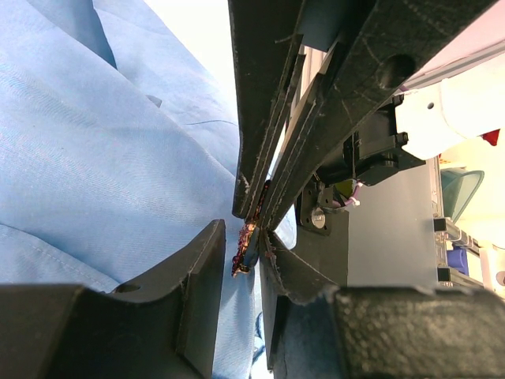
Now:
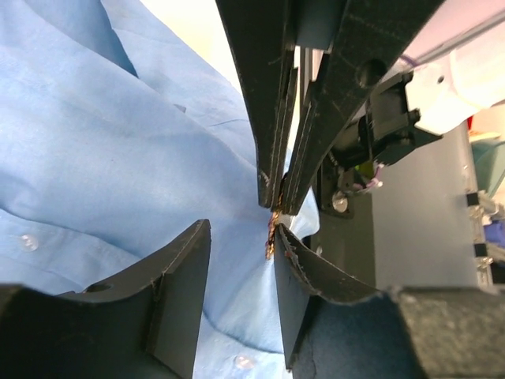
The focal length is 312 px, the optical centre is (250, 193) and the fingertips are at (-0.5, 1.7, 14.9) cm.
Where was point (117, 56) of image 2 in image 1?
[94, 38]
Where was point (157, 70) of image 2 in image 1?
[138, 59]
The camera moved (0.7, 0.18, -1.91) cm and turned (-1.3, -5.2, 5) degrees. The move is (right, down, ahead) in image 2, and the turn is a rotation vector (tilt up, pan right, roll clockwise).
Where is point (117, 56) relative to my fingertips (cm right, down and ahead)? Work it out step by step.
Match in image 1: (94, 38)
Lens distortion: small
Corrected for the turn = (94, 38) rotated by (1.3, 5.2, -5) degrees = (114, 48)
Disparity in y = 48 - 56 = -8 px, too small to triangulate
Depth: about 28.5 cm
Right of the camera: about -12.4 cm
Down from the camera: about -12.7 cm
Offset = (right, down, depth) - fingertips = (-12.4, -12.7, 28.5) - (-0.5, 1.7, 14.9) = (-11.9, -14.4, 13.6) cm
If I closed now, would that point be between the fingertips? no
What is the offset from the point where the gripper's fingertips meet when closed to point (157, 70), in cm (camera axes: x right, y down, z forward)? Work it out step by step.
Match in image 1: (138, 59)
Lens distortion: small
Corrected for the turn = (138, 59) rotated by (1.3, 5.2, -5) degrees = (157, 64)
Disparity in y = 64 - 70 = -6 px, too small to triangulate
Depth: about 29.8 cm
Right of the camera = (x - centre x) * depth / focal length = (157 - 250) * 29.8 / 312 = -8.9 cm
Down from the camera = (y - centre y) * depth / focal length = (70 - 193) * 29.8 / 312 = -11.7 cm
Offset = (right, down, depth) - fingertips = (-8.9, -11.7, 29.8) - (-0.5, 1.7, 14.9) = (-8.4, -13.4, 14.9) cm
If I closed now, would that point be between the fingertips? no
